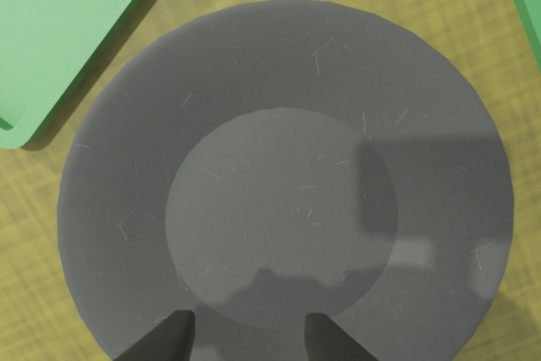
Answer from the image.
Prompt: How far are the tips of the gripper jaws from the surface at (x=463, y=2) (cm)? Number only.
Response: 13

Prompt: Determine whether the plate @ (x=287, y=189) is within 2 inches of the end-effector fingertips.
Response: No

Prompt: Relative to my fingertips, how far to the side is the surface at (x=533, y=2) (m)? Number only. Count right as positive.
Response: 0.10

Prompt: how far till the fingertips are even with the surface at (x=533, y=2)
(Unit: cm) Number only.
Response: 7

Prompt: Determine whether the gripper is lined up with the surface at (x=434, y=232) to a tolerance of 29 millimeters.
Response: No

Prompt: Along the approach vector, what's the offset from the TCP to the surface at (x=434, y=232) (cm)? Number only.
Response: 6

